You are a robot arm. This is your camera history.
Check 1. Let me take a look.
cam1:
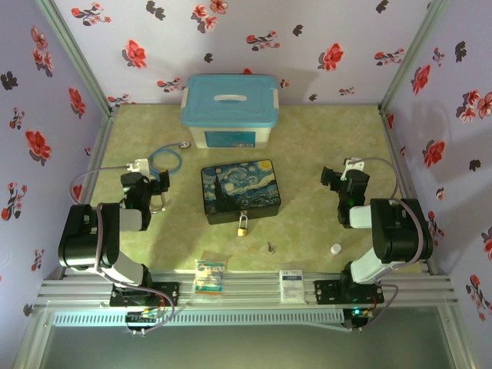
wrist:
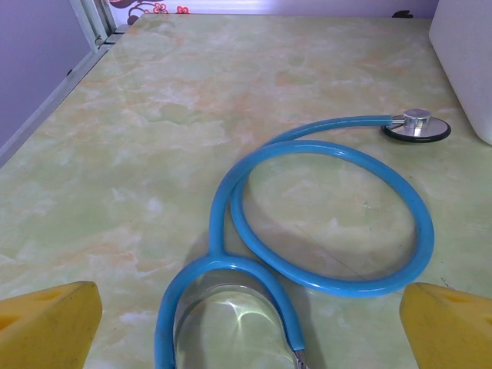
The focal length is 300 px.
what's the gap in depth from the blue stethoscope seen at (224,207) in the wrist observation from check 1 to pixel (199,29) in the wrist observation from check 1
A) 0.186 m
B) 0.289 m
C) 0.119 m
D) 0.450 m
A
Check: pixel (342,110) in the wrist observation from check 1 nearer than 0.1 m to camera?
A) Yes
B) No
B
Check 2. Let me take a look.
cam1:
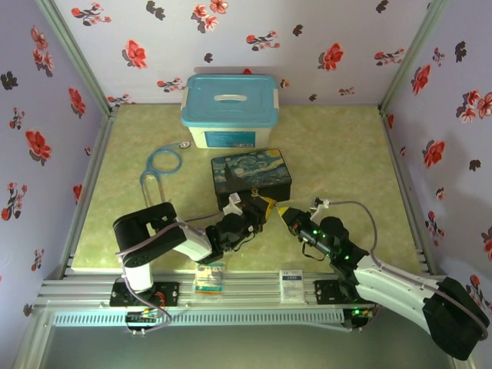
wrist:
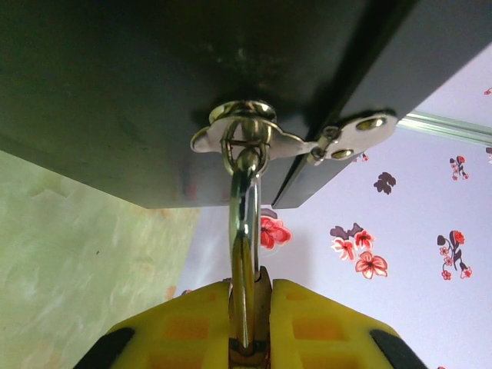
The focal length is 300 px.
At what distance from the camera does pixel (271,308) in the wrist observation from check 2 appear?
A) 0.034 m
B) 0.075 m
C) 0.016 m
B
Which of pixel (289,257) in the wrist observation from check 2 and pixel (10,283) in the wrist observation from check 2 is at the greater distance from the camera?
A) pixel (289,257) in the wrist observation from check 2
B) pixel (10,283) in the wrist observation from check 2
A
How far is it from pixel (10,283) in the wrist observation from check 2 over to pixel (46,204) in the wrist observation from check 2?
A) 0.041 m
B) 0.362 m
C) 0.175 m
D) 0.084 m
A
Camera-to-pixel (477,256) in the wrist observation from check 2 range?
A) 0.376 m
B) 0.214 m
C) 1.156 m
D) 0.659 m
D
